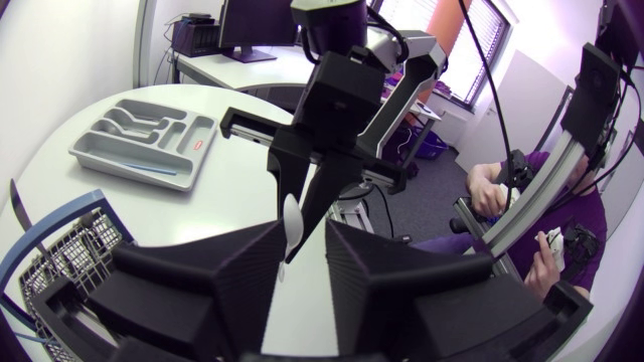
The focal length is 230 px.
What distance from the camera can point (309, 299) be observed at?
341mm

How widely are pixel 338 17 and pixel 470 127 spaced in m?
3.938

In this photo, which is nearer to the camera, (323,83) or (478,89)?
(323,83)

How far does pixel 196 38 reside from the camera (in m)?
1.021

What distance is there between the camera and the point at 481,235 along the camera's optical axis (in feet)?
1.667

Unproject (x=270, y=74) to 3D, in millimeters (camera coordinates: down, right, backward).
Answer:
(-488, -231, -1166)

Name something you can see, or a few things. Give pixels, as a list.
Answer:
- organizer (142,142)

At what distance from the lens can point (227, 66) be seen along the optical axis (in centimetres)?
109.1

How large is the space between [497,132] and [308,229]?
362.1cm

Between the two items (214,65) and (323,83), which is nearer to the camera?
(323,83)

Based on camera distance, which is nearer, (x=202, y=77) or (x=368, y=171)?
(x=368, y=171)

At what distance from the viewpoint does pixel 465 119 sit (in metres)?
3.087

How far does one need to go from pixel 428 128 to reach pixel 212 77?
1.665 meters

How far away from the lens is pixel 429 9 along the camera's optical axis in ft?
7.127

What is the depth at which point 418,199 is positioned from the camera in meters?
1.997

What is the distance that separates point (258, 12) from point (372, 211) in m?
1.601

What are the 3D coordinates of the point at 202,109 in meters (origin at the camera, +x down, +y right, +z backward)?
(-0.187, -0.373, -0.698)

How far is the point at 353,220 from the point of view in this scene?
466 millimetres
